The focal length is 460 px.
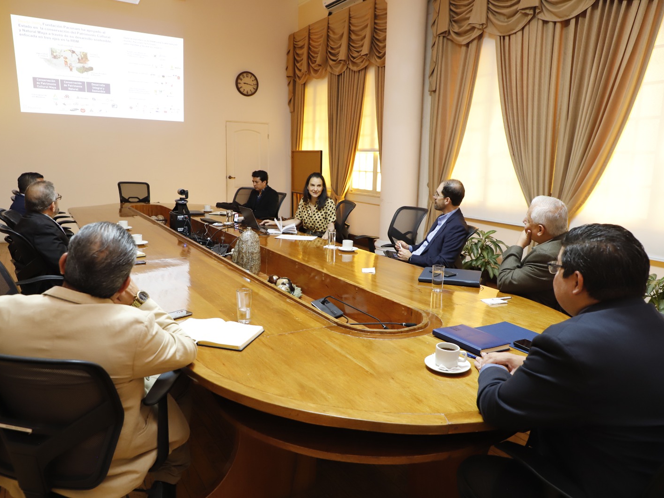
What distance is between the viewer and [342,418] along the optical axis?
118cm

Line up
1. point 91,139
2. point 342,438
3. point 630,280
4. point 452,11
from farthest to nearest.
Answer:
point 91,139, point 452,11, point 342,438, point 630,280

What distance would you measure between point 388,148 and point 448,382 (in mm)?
4690

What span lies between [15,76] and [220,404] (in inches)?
273

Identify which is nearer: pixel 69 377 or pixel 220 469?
pixel 69 377

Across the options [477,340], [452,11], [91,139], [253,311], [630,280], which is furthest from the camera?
[91,139]

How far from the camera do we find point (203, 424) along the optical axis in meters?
2.42

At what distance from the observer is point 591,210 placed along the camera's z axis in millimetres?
4092

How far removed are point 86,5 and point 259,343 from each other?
720cm

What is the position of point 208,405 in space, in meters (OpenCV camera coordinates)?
(-0.69, 0.87, 2.57)

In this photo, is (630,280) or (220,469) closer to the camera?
(630,280)

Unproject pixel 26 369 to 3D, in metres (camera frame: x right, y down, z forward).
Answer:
(-0.75, 0.30, 1.12)

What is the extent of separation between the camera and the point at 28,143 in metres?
6.58

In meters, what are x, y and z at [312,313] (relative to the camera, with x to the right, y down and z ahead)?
(-0.08, 0.27, 1.98)

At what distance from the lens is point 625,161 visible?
12.6 ft

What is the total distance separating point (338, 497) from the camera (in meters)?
1.88

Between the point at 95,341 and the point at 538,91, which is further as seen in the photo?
the point at 538,91

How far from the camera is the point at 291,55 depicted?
27.2 feet

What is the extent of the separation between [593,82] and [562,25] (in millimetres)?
680

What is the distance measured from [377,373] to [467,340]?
411mm

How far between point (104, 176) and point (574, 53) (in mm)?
6468

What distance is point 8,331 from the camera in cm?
119

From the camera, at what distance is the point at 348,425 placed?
1.18 meters
